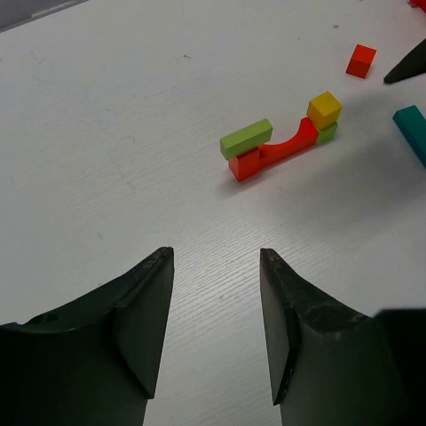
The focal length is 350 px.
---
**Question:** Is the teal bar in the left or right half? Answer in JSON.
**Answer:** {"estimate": "right"}

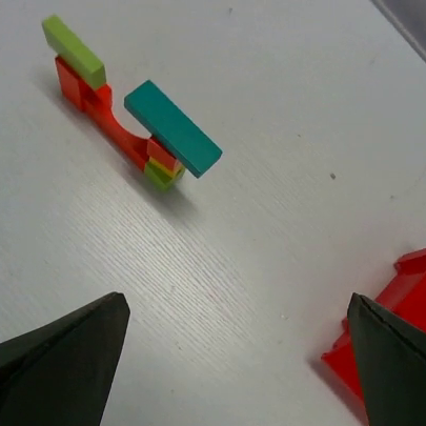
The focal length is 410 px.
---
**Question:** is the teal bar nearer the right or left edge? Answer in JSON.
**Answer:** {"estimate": "left"}

